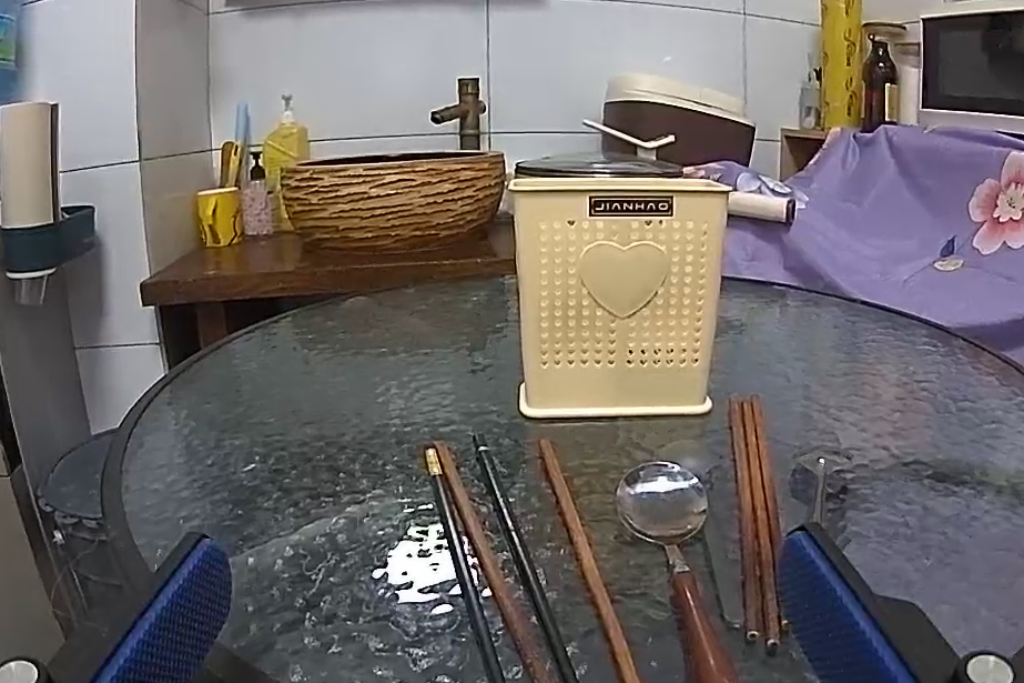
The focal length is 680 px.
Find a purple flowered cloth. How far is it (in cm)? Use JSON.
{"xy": [1003, 233], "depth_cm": 79.1}
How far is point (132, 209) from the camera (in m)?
0.95
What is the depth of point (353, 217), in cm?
99.8
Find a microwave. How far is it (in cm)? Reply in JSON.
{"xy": [1021, 62], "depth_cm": 81.3}
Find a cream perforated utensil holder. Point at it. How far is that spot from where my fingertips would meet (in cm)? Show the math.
Where the fingertips would meet: pixel (504, 515), depth ≈ 13.1 cm
Cream perforated utensil holder: pixel (620, 258), depth ≈ 42.4 cm
Ahead = object depth - fingertip depth = 42.4 - 13.1 = 29.3 cm
Right of the fingertips ≈ 7.3 cm
Down from the fingertips ≈ -8.5 cm
Distance = sqrt(ahead^2 + right^2 + down^2) = sqrt(29.3^2 + 7.3^2 + (-8.5)^2) = 31.4 cm
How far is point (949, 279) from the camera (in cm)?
82.6
